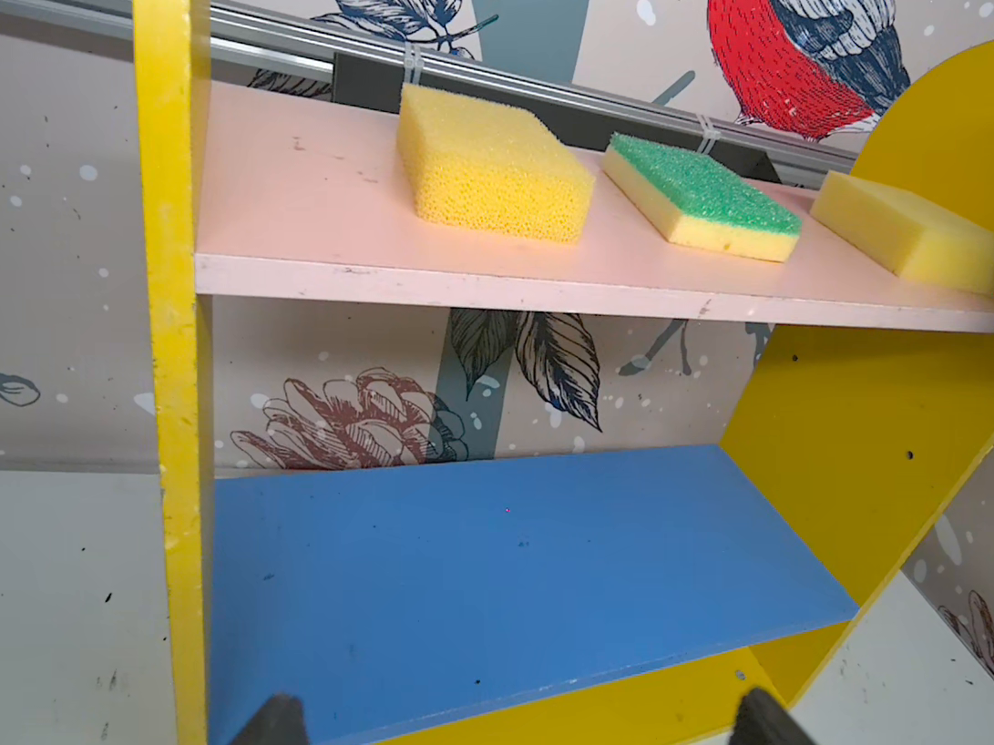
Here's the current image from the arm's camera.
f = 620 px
> Which of these two is closer to the gripper's fingertips: the green-topped sponge near (691,194) or the blue board near (423,597)?
(A) the blue board
(B) the green-topped sponge
B
> In the photo, is the blue board near (423,597) further right or further left than the yellow foam sponge block near (933,248)?
(A) left
(B) right
A
> If the robot picked up the yellow foam sponge block near (933,248) and carried it over to the blue board near (423,597), would it move up or down in the image?
(A) up
(B) down
B
